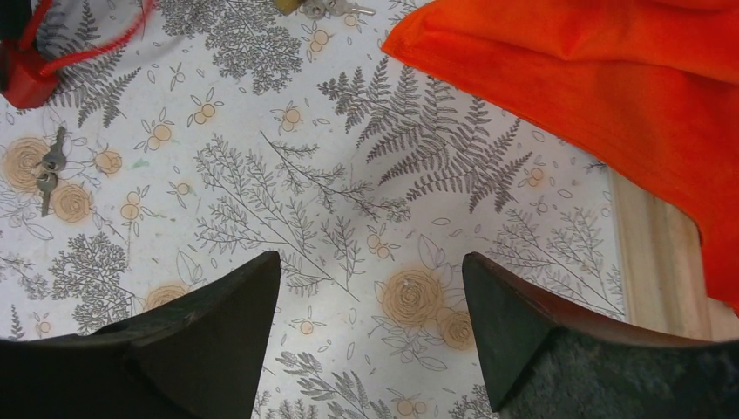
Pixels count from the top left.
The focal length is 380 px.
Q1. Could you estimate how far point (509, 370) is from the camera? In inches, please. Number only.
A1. 3.9

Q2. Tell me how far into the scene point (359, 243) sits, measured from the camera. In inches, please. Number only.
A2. 10.5

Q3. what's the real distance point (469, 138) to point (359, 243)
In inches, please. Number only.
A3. 4.2

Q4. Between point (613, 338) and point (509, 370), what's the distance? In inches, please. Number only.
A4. 1.6

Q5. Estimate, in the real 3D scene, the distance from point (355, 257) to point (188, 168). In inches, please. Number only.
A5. 5.3

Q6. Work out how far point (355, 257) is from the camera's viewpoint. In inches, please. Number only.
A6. 10.5

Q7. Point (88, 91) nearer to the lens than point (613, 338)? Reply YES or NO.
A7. NO.

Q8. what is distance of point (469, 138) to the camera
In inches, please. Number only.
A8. 10.5

